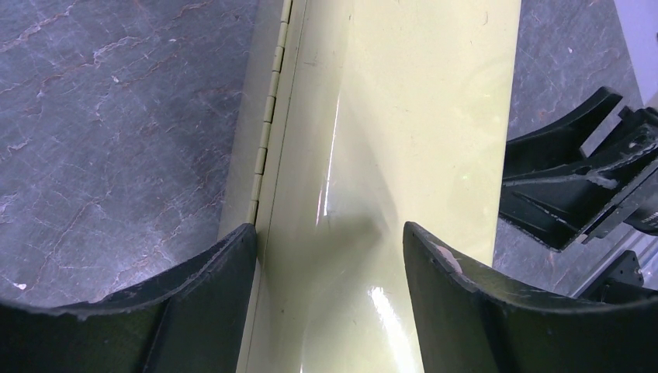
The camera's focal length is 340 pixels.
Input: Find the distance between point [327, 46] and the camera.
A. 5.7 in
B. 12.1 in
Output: A. 5.7 in
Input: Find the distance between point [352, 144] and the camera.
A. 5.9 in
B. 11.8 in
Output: A. 5.9 in
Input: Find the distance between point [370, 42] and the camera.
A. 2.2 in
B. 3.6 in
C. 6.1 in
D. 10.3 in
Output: C. 6.1 in
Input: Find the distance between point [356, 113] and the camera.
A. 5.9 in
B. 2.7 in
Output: A. 5.9 in
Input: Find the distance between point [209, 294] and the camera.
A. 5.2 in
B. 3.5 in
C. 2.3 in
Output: B. 3.5 in
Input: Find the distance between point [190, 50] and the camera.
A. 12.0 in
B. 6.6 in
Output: A. 12.0 in
